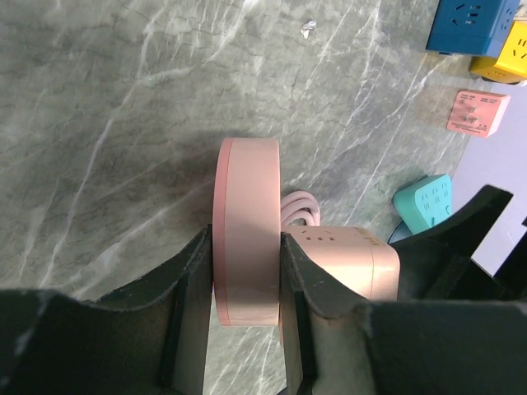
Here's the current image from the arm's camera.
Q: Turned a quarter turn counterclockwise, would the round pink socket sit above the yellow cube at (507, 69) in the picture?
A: no
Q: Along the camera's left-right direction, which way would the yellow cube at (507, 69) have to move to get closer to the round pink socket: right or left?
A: left
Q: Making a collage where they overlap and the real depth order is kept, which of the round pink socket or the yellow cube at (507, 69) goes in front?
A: the round pink socket
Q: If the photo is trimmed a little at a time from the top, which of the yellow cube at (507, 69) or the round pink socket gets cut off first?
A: the yellow cube
